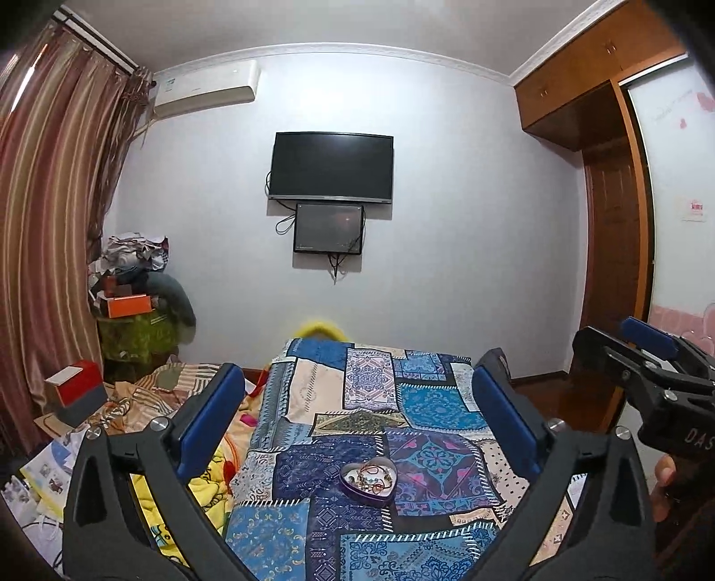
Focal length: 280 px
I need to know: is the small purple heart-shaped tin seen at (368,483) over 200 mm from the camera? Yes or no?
yes
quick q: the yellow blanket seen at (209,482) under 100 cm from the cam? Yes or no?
yes
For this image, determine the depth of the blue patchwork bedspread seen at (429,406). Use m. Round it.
It's 0.79 m away.
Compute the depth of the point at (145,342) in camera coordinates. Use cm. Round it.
Its depth is about 119 cm.
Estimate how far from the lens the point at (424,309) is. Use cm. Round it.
I'd estimate 172 cm.
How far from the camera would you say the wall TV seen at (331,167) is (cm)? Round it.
About 150 cm.
